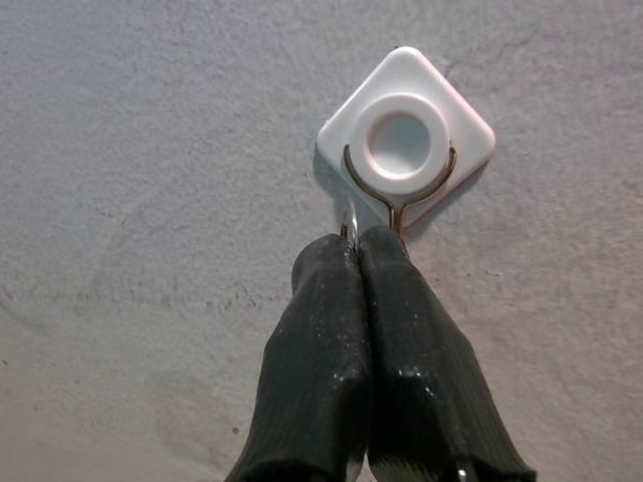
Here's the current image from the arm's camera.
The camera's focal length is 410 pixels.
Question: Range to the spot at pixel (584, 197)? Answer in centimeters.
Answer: The camera is 11.0 cm from the spot at pixel (584, 197).

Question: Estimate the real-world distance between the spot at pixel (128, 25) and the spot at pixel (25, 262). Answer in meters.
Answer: Around 0.122 m, point to point.

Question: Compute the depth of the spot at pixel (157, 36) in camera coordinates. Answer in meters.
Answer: The depth is 0.135 m.

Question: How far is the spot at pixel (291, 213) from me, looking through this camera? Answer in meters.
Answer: Somewhere near 0.141 m.

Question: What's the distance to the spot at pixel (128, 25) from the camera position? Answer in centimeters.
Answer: Depth: 13.6 cm.

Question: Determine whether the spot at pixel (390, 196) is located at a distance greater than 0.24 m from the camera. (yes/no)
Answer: no

